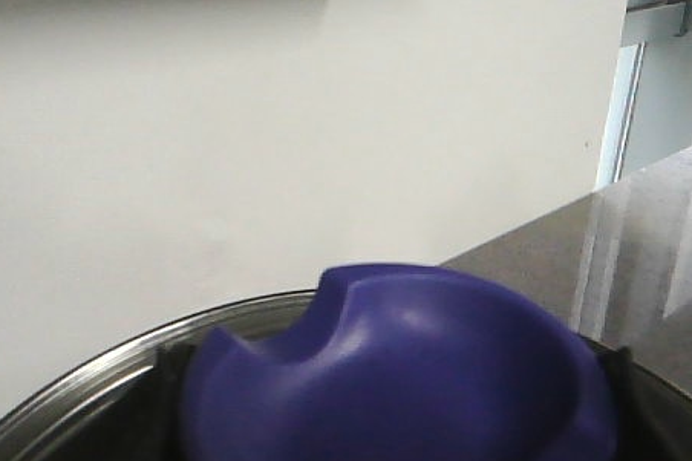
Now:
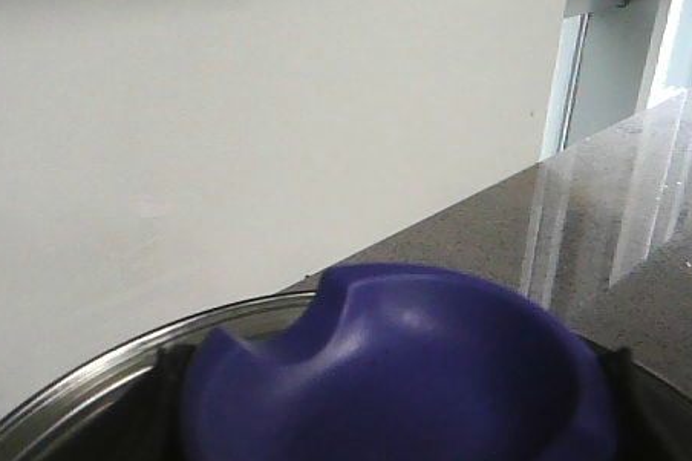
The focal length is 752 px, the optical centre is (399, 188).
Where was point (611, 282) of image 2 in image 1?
[665, 314]
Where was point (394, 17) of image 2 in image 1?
[452, 52]
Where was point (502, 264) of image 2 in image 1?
[555, 292]
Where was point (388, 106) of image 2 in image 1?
[444, 137]
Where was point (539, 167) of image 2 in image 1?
[593, 197]
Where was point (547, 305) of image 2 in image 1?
[600, 336]
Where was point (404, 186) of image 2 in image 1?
[459, 214]
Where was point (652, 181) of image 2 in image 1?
out of view
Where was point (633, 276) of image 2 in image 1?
[687, 309]
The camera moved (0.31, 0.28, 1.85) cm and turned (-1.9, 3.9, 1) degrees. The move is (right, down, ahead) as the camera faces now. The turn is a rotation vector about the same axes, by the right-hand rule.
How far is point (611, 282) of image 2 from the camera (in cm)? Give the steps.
Same point in image 1: (665, 314)
Lens distortion: small
With the camera's turn undone = (665, 314) rotated by (1.9, -3.9, -1) degrees = (609, 282)
Shift in x = 609 - 611 = -2 px, too small to triangulate
Depth ≈ 61.4 cm
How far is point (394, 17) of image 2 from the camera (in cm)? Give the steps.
Same point in image 1: (452, 52)
Lens distortion: small
With the camera's turn undone = (452, 52) rotated by (1.9, -3.9, -1) degrees = (398, 26)
Shift in y = 26 - 17 = 9 px, too small to triangulate
Depth ≈ 56.9 cm
